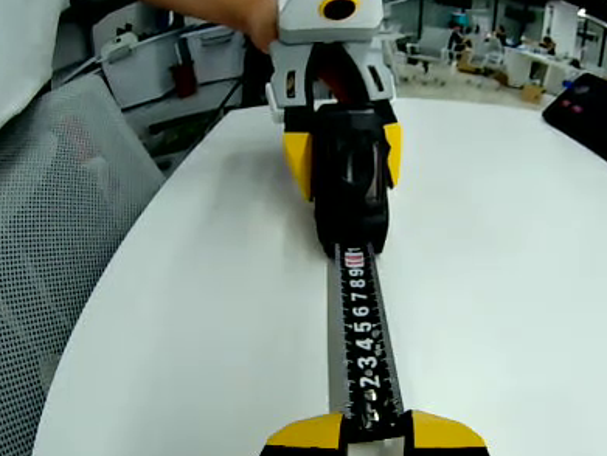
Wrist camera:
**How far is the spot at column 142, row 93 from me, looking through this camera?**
Around 1.21 m

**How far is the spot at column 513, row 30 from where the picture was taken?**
Around 3.95 m

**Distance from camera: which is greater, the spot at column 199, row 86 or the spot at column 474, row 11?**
The spot at column 474, row 11

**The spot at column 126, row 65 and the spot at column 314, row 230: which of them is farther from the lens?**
The spot at column 126, row 65

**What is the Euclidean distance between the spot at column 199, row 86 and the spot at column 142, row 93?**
Around 0.26 m

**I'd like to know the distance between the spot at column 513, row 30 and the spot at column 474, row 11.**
Around 0.73 m

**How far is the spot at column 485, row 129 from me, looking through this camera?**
Around 0.41 m

